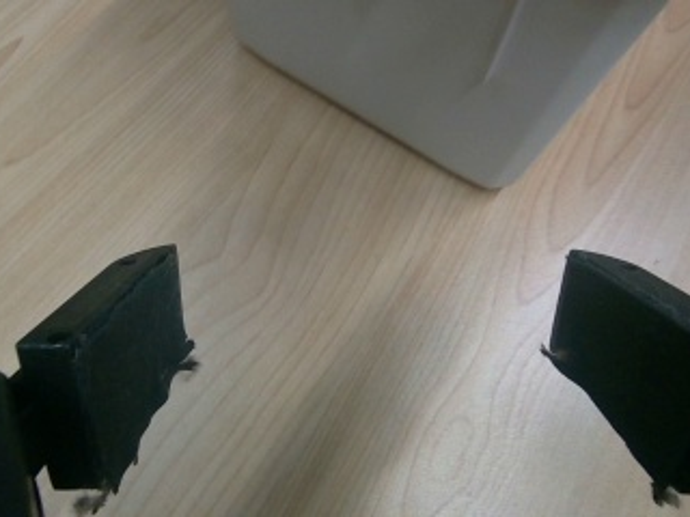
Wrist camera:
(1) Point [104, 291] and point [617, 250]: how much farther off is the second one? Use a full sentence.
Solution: The range offset of point [617, 250] beyond point [104, 291] is 12.7 centimetres.
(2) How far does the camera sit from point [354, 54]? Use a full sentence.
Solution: The camera is separated from point [354, 54] by 18.7 centimetres.
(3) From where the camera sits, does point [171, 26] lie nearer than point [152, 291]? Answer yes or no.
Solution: no
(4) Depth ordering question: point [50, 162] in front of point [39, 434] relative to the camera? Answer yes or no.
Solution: no
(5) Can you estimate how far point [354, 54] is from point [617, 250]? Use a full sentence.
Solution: In the real scene, point [617, 250] and point [354, 54] are separated by 13.8 centimetres, point to point.
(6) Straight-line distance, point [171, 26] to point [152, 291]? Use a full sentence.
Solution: The actual distance between point [171, 26] and point [152, 291] is close to 20.8 centimetres.
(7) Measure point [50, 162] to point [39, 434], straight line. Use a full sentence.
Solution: distance from point [50, 162] to point [39, 434] is roughly 18.5 centimetres
